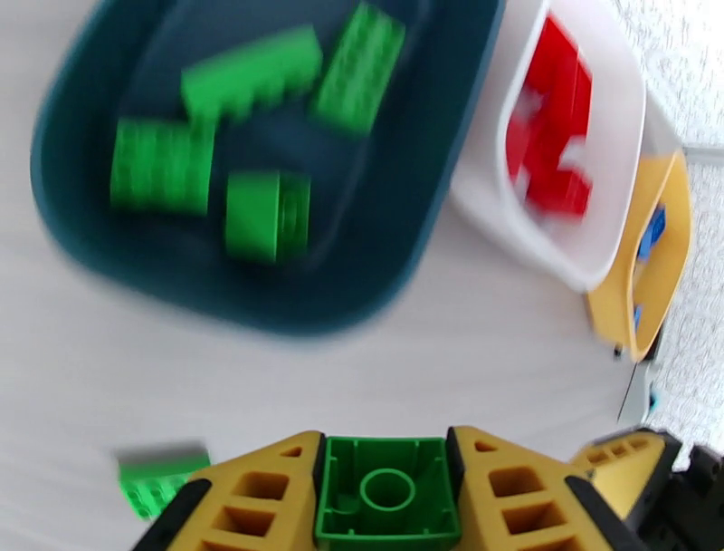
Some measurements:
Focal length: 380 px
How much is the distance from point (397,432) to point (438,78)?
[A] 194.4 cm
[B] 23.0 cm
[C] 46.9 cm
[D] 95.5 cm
B
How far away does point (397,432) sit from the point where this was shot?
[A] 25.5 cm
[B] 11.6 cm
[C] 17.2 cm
A
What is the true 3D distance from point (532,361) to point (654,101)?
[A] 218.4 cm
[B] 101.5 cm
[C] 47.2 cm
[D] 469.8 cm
C
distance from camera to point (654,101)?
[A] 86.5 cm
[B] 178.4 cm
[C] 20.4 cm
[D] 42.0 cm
D
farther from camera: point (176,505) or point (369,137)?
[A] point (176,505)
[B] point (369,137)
B
